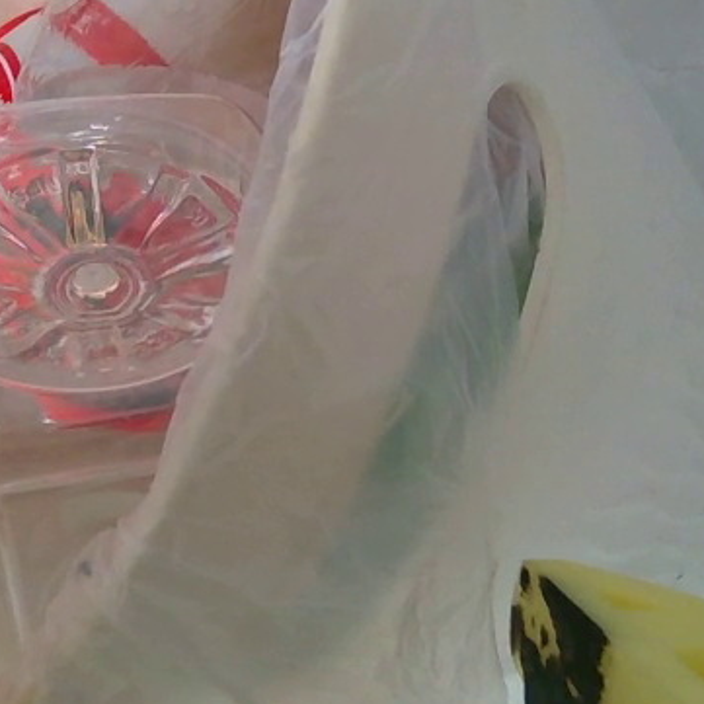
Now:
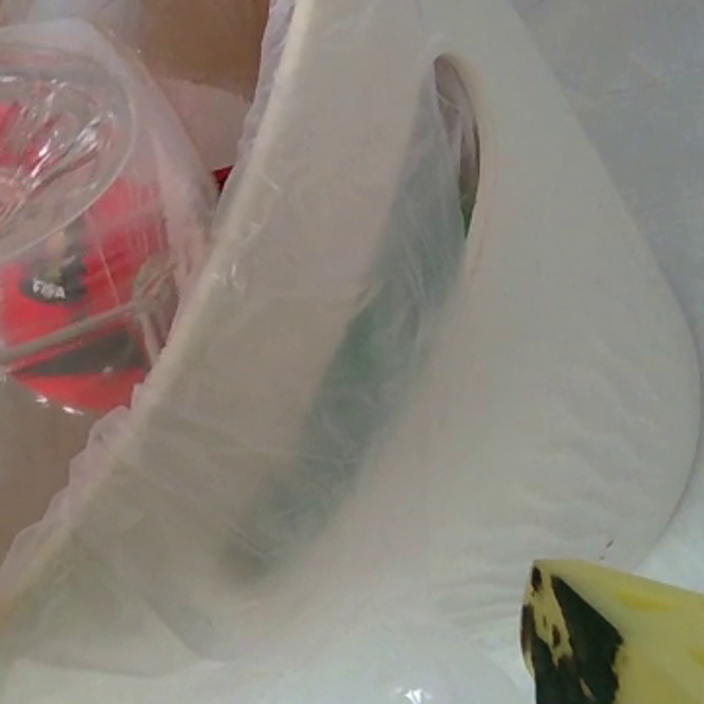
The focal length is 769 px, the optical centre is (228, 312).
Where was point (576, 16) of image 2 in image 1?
out of view
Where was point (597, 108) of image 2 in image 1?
[672, 86]
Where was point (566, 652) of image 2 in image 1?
on the gripper
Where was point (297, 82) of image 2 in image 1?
[315, 156]
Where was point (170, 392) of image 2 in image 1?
[161, 535]
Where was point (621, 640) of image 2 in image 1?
on the gripper
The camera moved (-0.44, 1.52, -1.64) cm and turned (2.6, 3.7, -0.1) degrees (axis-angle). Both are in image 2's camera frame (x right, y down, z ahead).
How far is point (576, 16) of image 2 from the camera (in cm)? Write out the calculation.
Same point in image 1: out of view, so can't triangulate
Depth: about 40.0 cm
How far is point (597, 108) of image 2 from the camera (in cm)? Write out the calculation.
Same point in image 1: (672, 86)
Lens distortion: small
Corrected for the turn = (672, 86) rotated by (-2.6, -3.7, 0.1) degrees = (604, 131)
Disparity in y = 131 - 108 = 23 px
Pixels from centre = 131 - 312 = -181 px
Depth = (focal length * move down - pixels from centre * move ahead) / disparity = (769 * 1.52 - (-181) * (-1.64)) / 23 = (1168.88 - 296.84) / 23 = 872.04 / 23 = 37.9 cm
